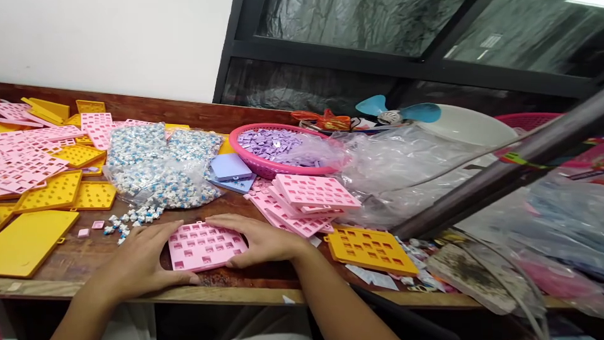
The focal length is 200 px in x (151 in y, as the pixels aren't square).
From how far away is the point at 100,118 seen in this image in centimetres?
47.1

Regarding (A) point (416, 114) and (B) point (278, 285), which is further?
(A) point (416, 114)

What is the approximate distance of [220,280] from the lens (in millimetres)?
336

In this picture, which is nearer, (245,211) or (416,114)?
(245,211)

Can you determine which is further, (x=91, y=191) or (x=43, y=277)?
(x=91, y=191)

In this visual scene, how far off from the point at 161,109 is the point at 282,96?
548mm

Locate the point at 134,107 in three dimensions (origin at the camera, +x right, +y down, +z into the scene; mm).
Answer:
(-589, -310, 560)

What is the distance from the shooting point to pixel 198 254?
0.329 meters

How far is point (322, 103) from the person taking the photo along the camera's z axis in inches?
42.28

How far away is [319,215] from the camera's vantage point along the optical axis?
0.507m

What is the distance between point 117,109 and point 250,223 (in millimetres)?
732

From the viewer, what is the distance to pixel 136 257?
0.768ft

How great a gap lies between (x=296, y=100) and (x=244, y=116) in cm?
31.1

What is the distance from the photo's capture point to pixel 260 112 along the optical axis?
2.546ft

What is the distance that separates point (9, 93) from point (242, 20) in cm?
88.3

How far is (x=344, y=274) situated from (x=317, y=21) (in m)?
1.019

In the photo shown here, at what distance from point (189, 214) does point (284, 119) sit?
647 millimetres

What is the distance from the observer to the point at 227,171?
1.711ft

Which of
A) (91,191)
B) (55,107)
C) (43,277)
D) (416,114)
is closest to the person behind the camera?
(43,277)

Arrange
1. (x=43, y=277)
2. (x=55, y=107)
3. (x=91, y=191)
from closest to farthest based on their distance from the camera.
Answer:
(x=43, y=277) < (x=91, y=191) < (x=55, y=107)

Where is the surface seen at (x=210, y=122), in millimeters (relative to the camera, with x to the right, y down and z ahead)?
(-335, -252, 734)

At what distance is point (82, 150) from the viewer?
14.55 inches

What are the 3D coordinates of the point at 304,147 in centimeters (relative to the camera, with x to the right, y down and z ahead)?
(0.7, -8.0, 58.8)
